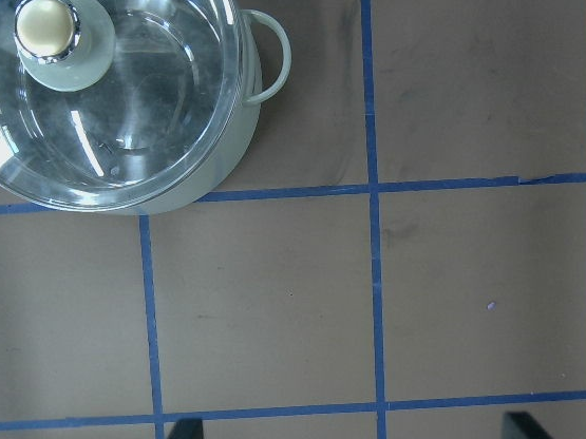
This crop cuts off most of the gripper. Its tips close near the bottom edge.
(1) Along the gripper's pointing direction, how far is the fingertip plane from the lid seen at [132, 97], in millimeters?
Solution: 308mm
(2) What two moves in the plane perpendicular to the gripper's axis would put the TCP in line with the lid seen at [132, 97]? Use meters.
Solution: 0.180m left; 0.167m up
